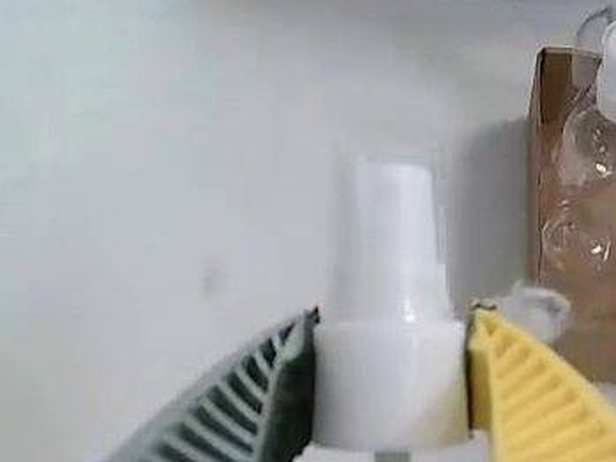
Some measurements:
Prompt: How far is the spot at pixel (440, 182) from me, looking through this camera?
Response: About 40.8 cm.

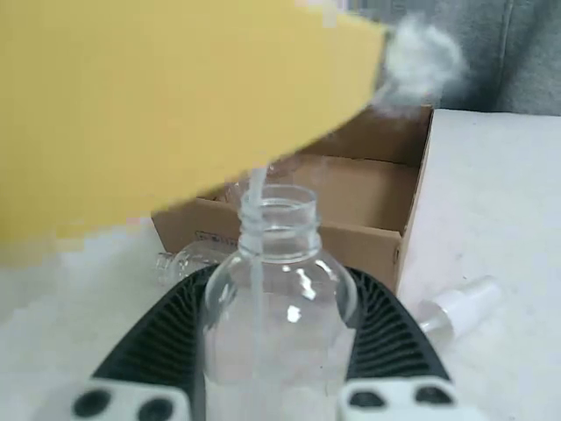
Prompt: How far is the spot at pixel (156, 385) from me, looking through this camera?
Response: About 7.8 cm.

